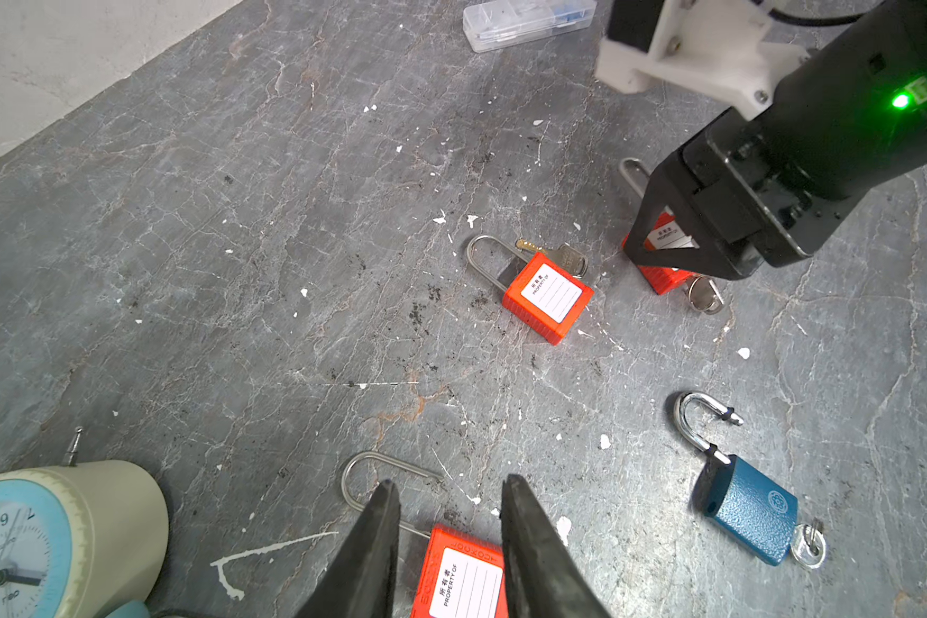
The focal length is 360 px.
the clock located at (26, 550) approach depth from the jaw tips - 4 centimetres
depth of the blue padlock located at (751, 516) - 19 centimetres
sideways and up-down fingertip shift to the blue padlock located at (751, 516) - right by 16 centimetres and down by 9 centimetres
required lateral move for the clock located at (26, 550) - left
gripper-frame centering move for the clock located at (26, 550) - left by 19 centimetres and down by 7 centimetres
